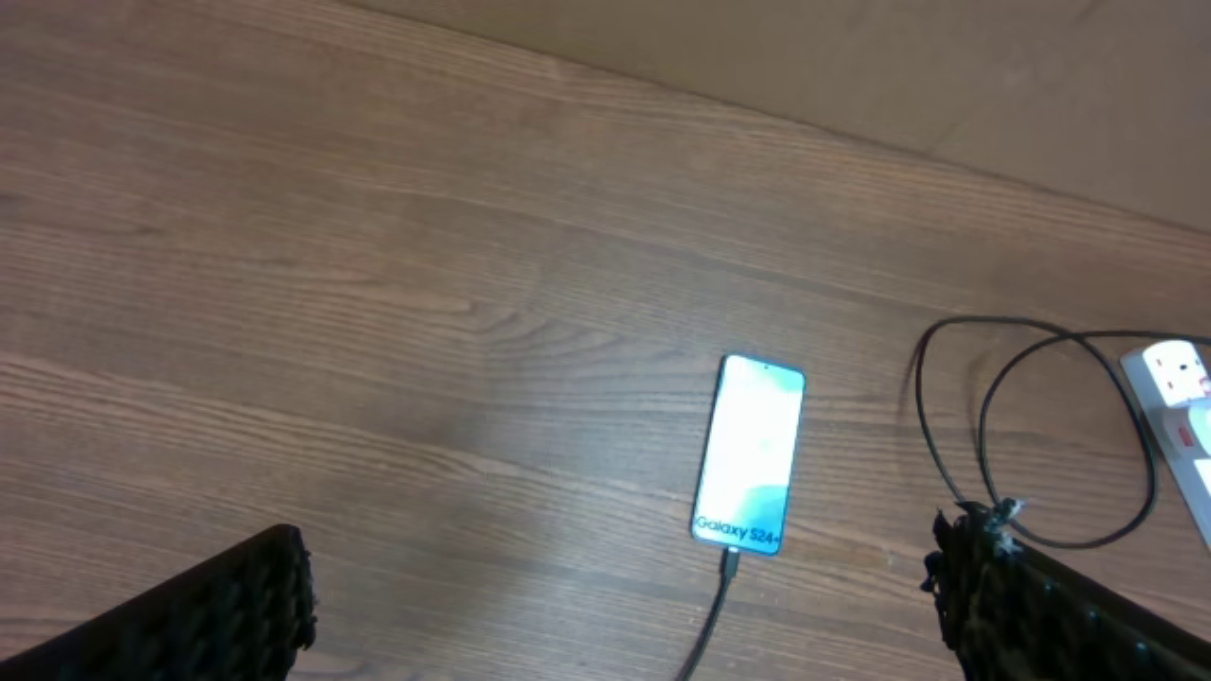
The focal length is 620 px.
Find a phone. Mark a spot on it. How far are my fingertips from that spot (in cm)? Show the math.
Where the fingertips would meet: pixel (601, 559), depth ≈ 9.5 cm
Phone: pixel (738, 521), depth ≈ 50.0 cm
Forward = object depth − fingertip depth = 50.0 − 9.5 = 40.5 cm
Right of the fingertips ≈ 10.8 cm
Down from the fingertips ≈ 11.2 cm
Straight-line distance = √(forward² + right² + down²) = √(40.5² + 10.8² + 11.2²) = 43.4 cm
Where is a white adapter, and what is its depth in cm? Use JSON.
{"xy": [1166, 371], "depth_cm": 56.7}
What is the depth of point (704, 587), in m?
0.491
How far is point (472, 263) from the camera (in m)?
0.525
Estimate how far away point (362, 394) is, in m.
0.487
